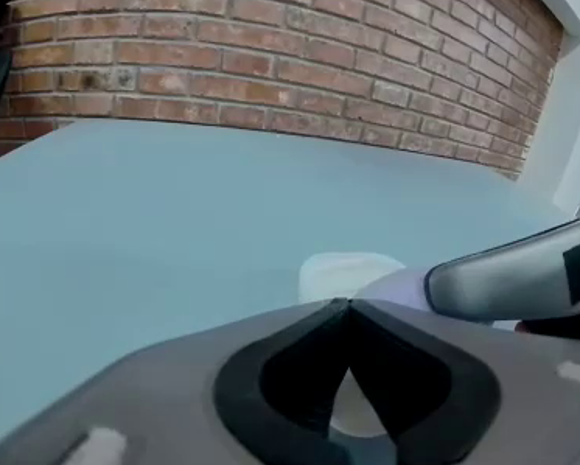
1. Please tell me the depth of point <504, 153> as seen from the camera. Reply in plain English.
Around 630 mm.
2. For this image, determine the depth of point <227, 67>. Reply in plain English.
425 mm from the camera.
3. Please tell me the depth of point <381, 244> as seen from the camera. Reply in plain English.
Maybe 213 mm.
4. How far off is point <300, 201> from whoever took this picture? Reply in plain English.
Roughly 266 mm from the viewpoint.
5. Is point <331, 156> in excess of 220 mm from the lens?
Yep
